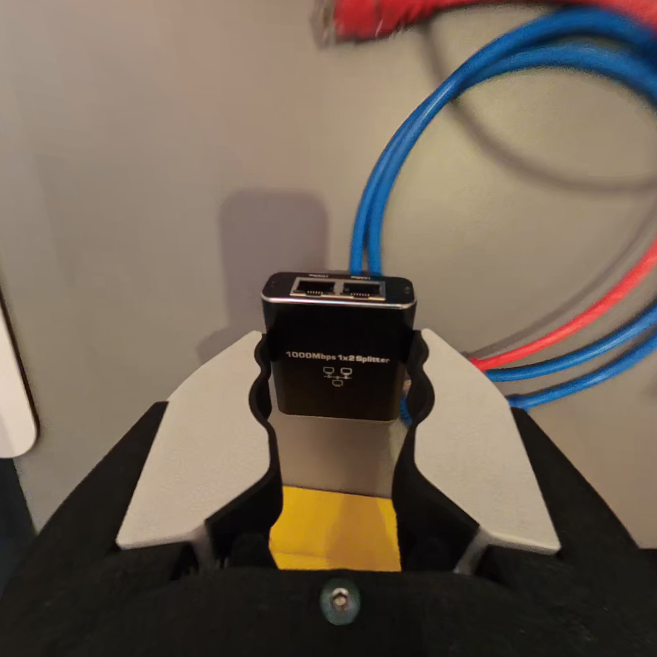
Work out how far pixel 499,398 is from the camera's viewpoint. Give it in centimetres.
around 9.0 cm
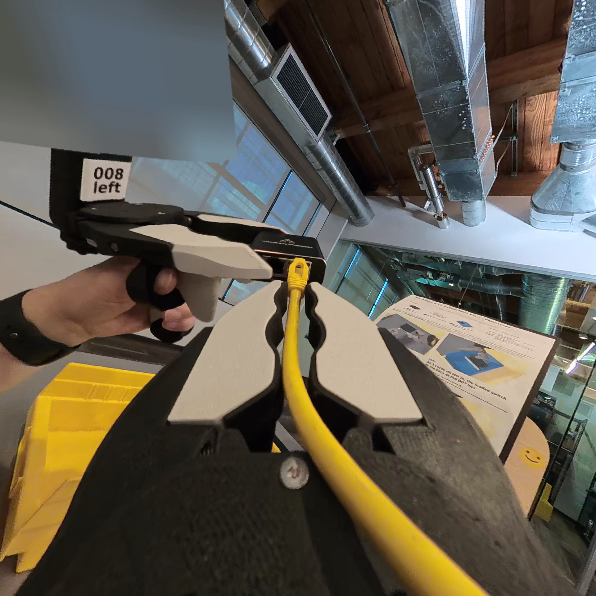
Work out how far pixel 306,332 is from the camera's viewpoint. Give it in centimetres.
around 392.1 cm
